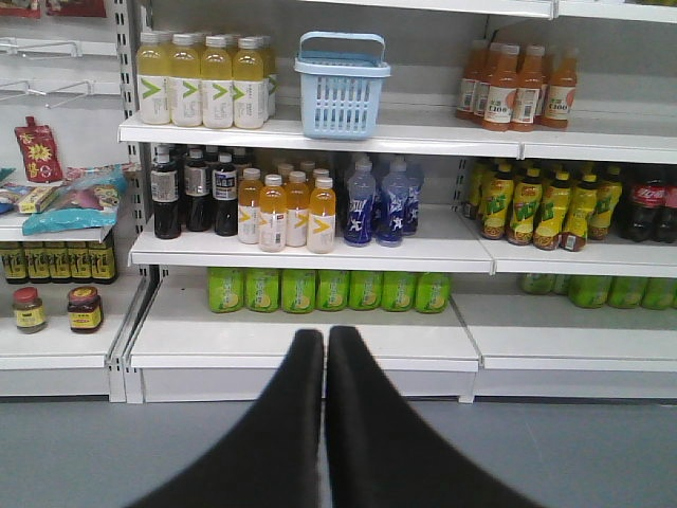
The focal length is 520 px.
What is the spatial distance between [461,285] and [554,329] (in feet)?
0.998

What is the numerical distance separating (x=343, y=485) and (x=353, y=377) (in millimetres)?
17

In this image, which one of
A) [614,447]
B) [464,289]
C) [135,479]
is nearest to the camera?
[135,479]

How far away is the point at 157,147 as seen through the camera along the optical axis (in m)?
1.252

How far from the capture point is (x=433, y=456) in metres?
0.070

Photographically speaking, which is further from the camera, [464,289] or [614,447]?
[464,289]

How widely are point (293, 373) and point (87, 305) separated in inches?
53.52

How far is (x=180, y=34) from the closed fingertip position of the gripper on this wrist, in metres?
1.102

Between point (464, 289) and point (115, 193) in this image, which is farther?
point (464, 289)

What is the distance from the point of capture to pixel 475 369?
1.375m

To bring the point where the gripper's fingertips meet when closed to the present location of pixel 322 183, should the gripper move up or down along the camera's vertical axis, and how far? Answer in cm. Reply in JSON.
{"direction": "up", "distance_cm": 15.0}

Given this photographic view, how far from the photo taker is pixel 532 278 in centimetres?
165.1

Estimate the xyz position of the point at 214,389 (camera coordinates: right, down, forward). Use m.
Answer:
(-0.288, 0.404, 1.365)

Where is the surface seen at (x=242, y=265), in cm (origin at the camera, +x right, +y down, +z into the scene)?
(-20.0, 7.4, 126.7)

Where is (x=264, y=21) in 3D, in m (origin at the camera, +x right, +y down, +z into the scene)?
(-0.158, -0.559, 1.375)

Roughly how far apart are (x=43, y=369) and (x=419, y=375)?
93.7cm

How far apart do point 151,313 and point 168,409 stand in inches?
10.19

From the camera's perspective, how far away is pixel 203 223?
4.440 ft

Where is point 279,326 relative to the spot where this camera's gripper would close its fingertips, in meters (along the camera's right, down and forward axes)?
(-0.124, 0.221, 1.307)

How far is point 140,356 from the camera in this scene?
1.287 metres

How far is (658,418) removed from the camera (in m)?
1.423

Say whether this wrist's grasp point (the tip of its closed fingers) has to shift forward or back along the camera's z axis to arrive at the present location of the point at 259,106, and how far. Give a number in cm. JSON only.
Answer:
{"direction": "forward", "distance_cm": 102.0}

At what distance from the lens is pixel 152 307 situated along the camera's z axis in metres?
1.468

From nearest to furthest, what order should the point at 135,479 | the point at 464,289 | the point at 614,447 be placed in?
the point at 135,479 → the point at 614,447 → the point at 464,289

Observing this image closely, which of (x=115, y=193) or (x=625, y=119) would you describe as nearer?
(x=115, y=193)

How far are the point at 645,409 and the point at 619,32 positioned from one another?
1.037 metres

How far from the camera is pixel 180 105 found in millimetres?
1106
